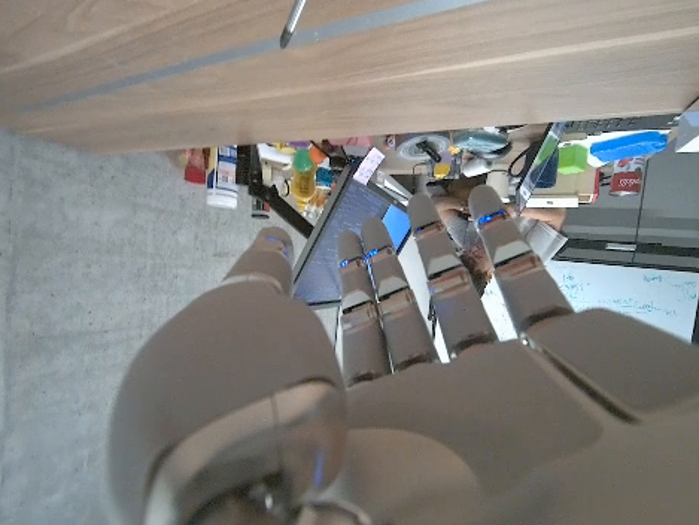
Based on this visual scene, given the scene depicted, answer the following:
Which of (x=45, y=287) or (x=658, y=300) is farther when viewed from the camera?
(x=658, y=300)

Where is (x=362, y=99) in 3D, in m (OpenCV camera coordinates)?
(0.018, -0.211, 0.480)

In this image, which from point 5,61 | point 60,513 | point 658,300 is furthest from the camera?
point 658,300

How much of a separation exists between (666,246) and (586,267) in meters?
0.323

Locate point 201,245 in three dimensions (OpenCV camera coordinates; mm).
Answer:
(-617, -63, 1364)

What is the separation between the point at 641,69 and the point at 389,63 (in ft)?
0.850

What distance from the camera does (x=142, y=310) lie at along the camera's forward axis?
3.784 ft

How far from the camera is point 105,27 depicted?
374mm

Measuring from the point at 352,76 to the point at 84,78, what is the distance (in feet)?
1.347

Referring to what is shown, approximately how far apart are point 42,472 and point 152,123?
3.265 feet

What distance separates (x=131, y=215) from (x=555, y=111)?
1.196 m

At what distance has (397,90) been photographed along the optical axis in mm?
447

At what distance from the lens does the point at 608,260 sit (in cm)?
169.5

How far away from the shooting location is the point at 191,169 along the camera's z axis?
4.060 ft

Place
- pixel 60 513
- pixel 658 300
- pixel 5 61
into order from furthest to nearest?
1. pixel 658 300
2. pixel 60 513
3. pixel 5 61

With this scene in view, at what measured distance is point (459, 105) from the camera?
1.543 ft

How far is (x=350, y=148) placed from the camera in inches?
41.63

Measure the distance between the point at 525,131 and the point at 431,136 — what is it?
25.5 cm

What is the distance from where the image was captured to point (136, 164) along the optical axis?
3.622 ft

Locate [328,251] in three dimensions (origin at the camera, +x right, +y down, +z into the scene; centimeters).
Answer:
(-5.5, -2.4, 84.8)

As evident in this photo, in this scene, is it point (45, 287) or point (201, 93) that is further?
point (45, 287)

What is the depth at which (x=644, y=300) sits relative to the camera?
161.2 centimetres

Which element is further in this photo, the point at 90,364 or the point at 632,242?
the point at 632,242
